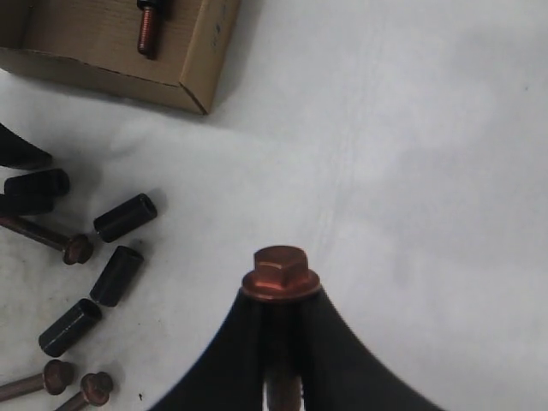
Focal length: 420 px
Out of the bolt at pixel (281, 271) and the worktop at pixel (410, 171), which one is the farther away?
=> worktop
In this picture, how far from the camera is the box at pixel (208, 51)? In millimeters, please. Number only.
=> 245
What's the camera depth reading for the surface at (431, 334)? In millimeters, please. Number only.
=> 242
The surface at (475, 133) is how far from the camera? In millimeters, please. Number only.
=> 252
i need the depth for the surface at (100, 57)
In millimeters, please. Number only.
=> 274
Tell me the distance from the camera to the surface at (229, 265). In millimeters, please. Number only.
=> 256
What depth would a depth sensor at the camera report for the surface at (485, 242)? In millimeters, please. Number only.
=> 245
